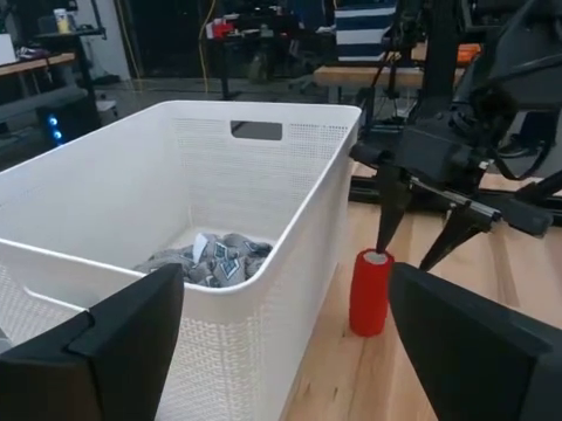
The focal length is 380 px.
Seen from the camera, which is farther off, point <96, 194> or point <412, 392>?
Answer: point <96, 194>
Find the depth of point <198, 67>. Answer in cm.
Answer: 498.4 centimeters
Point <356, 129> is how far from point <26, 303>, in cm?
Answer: 37.2 centimeters
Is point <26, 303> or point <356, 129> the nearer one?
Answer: point <26, 303>
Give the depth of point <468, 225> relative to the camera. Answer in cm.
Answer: 34.2 centimeters
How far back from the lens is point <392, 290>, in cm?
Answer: 10.7 centimeters
